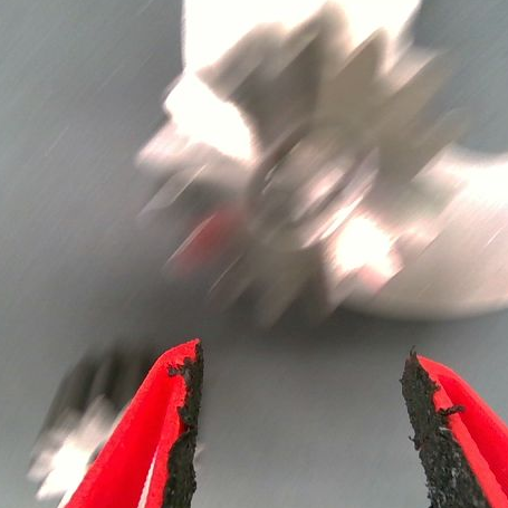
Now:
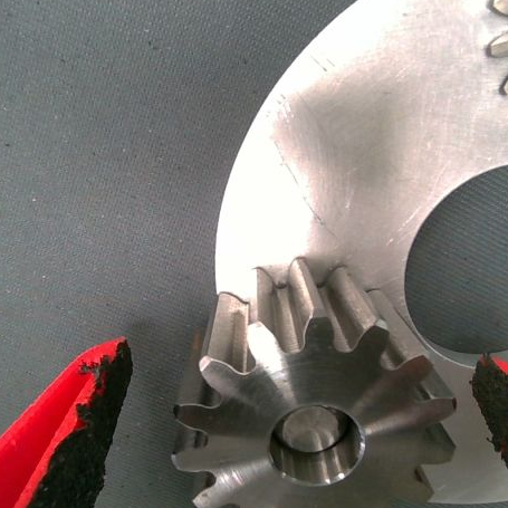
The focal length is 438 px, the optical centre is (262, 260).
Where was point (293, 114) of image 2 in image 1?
out of view
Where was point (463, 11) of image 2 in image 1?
out of view
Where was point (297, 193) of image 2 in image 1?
out of view
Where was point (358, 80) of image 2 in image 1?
out of view
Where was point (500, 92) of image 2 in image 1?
out of view
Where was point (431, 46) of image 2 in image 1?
out of view
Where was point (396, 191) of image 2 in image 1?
out of view
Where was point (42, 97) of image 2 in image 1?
out of view
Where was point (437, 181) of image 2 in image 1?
out of view
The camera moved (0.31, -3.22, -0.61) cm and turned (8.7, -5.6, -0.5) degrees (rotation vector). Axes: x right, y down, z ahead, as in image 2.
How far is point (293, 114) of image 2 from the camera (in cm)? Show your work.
Match in image 1: out of view, so can't triangulate
Depth ≈ 9.2 cm
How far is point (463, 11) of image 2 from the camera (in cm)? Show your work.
Match in image 1: out of view, so can't triangulate
Depth ≈ 8.4 cm
